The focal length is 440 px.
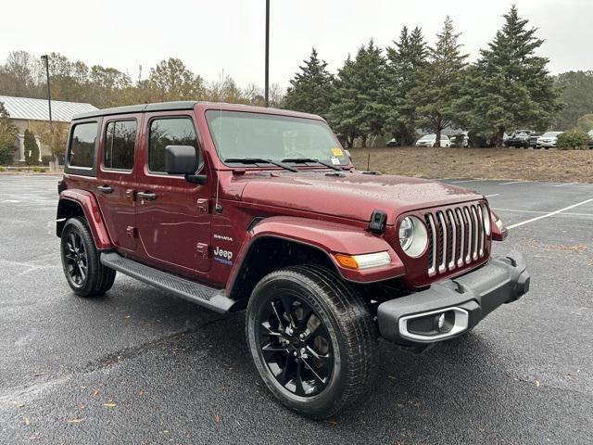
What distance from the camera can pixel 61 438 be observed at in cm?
236

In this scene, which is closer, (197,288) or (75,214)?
(197,288)

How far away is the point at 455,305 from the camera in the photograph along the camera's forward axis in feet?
7.72

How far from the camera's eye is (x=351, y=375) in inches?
91.4

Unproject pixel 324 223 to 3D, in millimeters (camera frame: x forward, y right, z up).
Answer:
(2549, 163, -8)

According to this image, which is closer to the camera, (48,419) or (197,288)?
(48,419)

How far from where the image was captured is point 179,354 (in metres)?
3.36

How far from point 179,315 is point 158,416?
1647 millimetres

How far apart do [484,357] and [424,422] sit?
3.49ft

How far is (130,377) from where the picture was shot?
3002mm

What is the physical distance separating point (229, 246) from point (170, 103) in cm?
137

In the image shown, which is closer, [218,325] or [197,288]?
[197,288]

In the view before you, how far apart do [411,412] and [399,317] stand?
80cm

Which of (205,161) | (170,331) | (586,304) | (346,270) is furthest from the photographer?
(586,304)

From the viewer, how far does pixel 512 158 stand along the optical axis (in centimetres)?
2675

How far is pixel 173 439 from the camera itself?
236 cm

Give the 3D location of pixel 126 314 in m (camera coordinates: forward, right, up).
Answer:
(4.16, -1.60, -0.87)

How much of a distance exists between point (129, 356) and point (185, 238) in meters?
0.97

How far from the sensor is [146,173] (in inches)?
147

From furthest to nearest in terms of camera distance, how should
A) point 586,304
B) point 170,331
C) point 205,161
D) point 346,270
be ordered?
point 586,304
point 170,331
point 205,161
point 346,270

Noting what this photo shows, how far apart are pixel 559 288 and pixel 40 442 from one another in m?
5.08

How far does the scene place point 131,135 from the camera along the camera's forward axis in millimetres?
3953

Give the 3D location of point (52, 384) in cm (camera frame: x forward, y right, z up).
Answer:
(291, -160, -106)
